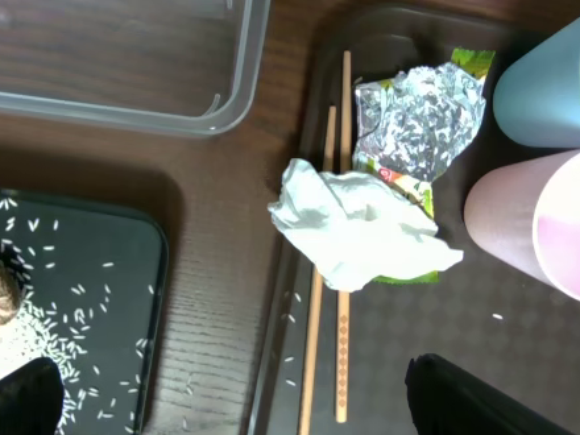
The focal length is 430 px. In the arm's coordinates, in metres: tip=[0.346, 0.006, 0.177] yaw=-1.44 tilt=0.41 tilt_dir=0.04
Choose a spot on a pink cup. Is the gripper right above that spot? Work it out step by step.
Pink cup: pixel (559, 208)
Spot straight below the gripper: (223, 265)
Error right in the image ≈ 0.189 m
Error up in the image ≈ 0.040 m
Image right, in the arm's axes = (cos(yaw), sin(yaw)) = (cos(-1.44), sin(-1.44)) = (0.130, -0.991)
Image up, in the arm's axes = (-sin(yaw), cos(yaw)) = (0.991, 0.130)
Move = error right · image right + error up · image up = 0.189 · (0.130, -0.991) + 0.040 · (0.991, 0.130) = (0.064, -0.182) m
Target = tip + move = (0.346, 0.006) + (0.064, -0.182) = (0.410, -0.176) m
Distance to move = √(0.064² + (-0.182)²) = 0.193 m
Lined up (within 0.02 m)? 0.193 ≥ 0.02, so no
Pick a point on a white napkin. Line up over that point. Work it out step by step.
White napkin: pixel (363, 233)
Spot straight below the gripper: (223, 265)
Error right in the image ≈ 0.080 m
Error up in the image ≈ 0.024 m
Image right, in the arm's axes = (cos(yaw), sin(yaw)) = (cos(-1.44), sin(-1.44)) = (0.130, -0.991)
Image up, in the arm's axes = (-sin(yaw), cos(yaw)) = (0.991, 0.130)
Move = error right · image right + error up · image up = 0.080 · (0.130, -0.991) + 0.024 · (0.991, 0.130) = (0.034, -0.076) m
Target = tip + move = (0.346, 0.006) + (0.034, -0.076) = (0.380, -0.070) m
Distance to move = √(0.034² + (-0.076)²) = 0.083 m
Lined up before moving (within 0.02 m)? 0.083 ≥ 0.02, so no
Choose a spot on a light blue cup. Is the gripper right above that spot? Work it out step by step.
Light blue cup: pixel (574, 92)
Spot straight below the gripper: (223, 265)
Error right in the image ≈ 0.162 m
Error up in the image ≈ 0.094 m
Image right, in the arm's axes = (cos(yaw), sin(yaw)) = (cos(-1.44), sin(-1.44)) = (0.130, -0.991)
Image up, in the arm's axes = (-sin(yaw), cos(yaw)) = (0.991, 0.130)
Move = error right · image right + error up · image up = 0.162 · (0.130, -0.991) + 0.094 · (0.991, 0.130) = (0.114, -0.148) m
Target = tip + move = (0.346, 0.006) + (0.114, -0.148) = (0.460, -0.142) m
Distance to move = √(0.114² + (-0.148)²) = 0.187 m
Lined up (within 0.02 m)? 0.187 ≥ 0.02, so no
